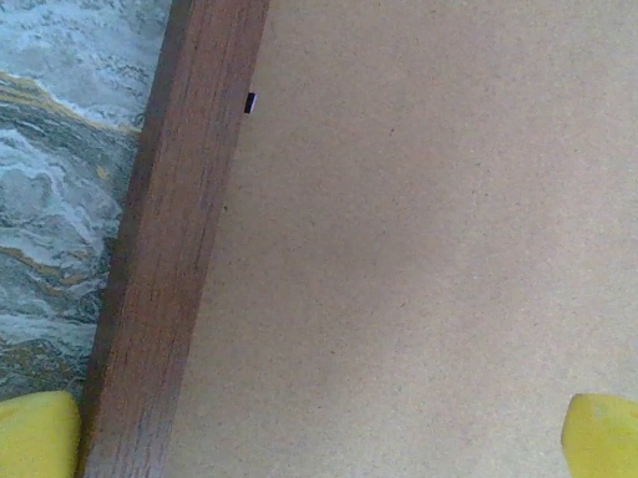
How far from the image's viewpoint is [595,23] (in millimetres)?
179

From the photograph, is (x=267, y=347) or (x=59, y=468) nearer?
(x=59, y=468)

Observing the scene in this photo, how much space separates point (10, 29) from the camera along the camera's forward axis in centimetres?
8.7

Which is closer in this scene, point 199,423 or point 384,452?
point 199,423

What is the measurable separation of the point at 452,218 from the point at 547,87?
0.206 feet

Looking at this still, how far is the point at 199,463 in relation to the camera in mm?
120

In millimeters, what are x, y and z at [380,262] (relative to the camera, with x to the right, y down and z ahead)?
(18, 7, 143)

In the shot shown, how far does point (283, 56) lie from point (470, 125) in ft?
0.216

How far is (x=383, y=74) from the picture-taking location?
0.447 feet

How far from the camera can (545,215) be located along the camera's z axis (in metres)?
0.182

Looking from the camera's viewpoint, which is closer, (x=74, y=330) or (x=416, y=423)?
(x=74, y=330)

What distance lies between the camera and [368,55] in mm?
133

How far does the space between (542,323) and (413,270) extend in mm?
75

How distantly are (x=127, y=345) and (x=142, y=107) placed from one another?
4.9 cm

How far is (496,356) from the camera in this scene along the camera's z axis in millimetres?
177

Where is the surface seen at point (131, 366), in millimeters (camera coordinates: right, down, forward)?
(-37, 25, 97)

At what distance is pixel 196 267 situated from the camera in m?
0.103
